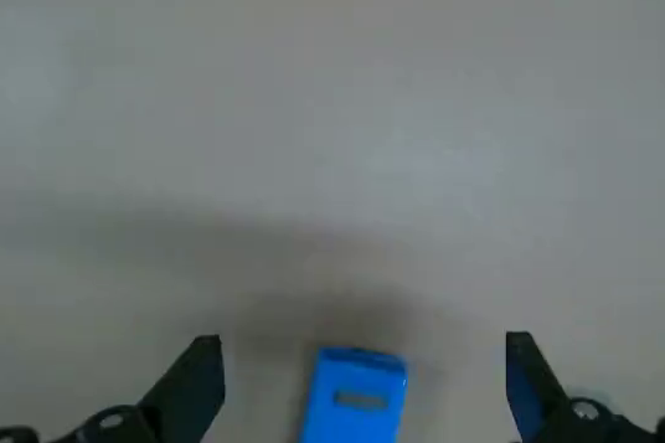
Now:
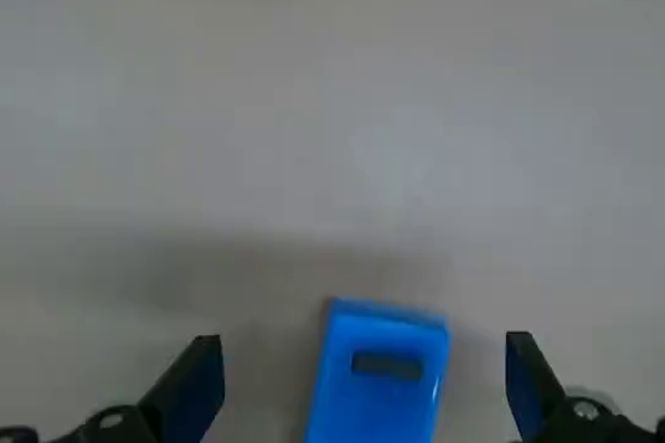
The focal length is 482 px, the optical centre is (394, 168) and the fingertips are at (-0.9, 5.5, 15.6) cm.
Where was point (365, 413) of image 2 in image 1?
[343, 435]
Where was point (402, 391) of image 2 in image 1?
[371, 418]
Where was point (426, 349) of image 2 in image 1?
[390, 387]
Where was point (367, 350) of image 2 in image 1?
[345, 388]
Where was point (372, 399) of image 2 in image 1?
[348, 424]
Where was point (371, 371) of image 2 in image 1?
[349, 403]
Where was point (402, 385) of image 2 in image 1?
[371, 414]
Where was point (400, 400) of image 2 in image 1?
[369, 425]
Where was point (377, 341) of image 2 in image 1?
[353, 382]
